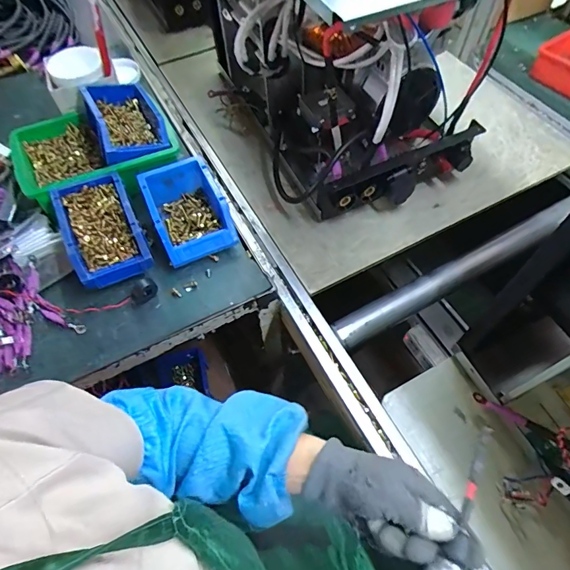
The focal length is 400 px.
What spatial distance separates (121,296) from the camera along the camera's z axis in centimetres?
57.1

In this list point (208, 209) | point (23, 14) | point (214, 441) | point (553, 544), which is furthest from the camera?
point (23, 14)

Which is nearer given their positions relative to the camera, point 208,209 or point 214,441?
point 214,441

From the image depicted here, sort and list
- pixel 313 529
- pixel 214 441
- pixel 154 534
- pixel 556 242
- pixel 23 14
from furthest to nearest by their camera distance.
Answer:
pixel 23 14, pixel 313 529, pixel 214 441, pixel 556 242, pixel 154 534

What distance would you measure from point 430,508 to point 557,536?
209 millimetres

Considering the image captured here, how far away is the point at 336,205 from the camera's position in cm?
64.1

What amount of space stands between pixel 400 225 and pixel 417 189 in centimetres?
9.3

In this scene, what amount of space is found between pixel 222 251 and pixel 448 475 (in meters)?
0.431

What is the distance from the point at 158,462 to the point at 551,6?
134.5cm

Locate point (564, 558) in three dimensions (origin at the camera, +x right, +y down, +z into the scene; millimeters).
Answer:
(298, 292, 422)

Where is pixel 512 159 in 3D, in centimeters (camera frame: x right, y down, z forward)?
(43.0, -23.7, 74.6)

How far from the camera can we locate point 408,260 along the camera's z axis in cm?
97.4

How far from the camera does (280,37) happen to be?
1.953 ft

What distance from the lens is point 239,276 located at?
0.608 metres

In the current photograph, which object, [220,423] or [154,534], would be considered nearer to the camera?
[154,534]

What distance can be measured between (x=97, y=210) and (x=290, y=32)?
391 millimetres

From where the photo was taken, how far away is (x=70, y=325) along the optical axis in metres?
0.559

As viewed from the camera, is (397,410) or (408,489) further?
(397,410)

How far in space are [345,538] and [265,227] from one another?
1.618 feet

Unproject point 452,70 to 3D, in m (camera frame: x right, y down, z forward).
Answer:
(0.349, -0.447, 0.825)

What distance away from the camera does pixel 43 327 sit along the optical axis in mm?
563

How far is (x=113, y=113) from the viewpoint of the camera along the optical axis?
696mm

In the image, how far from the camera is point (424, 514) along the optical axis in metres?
0.337
